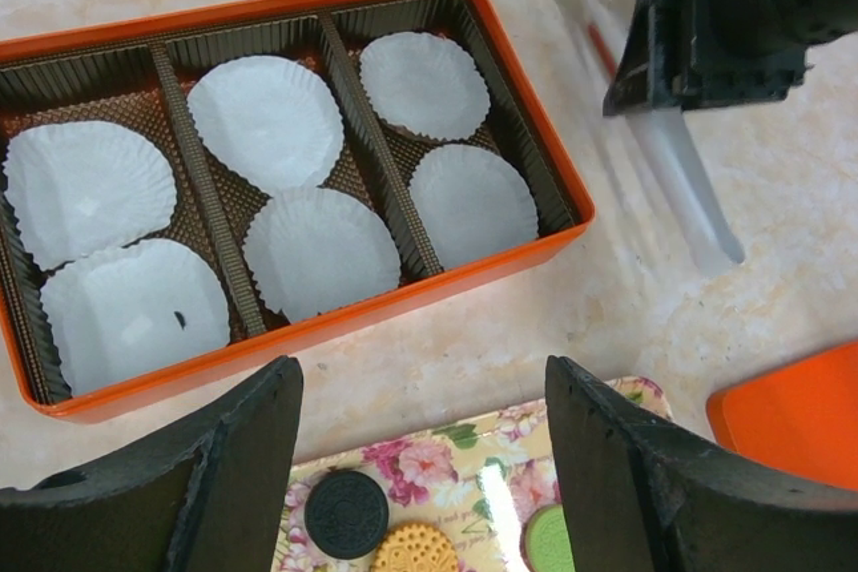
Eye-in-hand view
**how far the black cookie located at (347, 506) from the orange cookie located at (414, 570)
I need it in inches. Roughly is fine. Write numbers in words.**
two inches

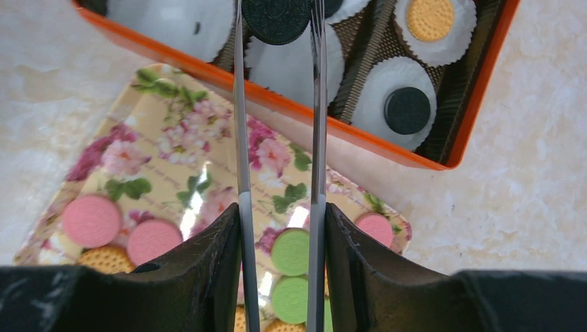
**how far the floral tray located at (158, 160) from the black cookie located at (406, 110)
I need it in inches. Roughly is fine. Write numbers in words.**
nine inches

